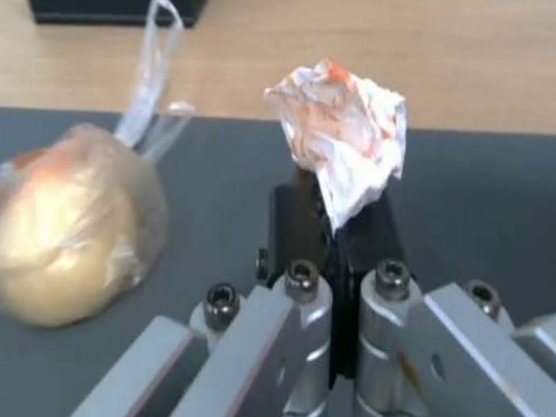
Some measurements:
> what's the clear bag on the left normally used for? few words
Holding or wrapping food
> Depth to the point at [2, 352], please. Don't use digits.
two hundred four millimetres
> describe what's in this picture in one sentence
A gripper holds a crumpled, stained white tissue over a dark grey surface, with a round pale yellow item in a clear plastic bag on the left and a light wood-look surface behind.
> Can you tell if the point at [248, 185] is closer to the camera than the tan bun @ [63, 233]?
no
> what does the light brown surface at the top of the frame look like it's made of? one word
Wood
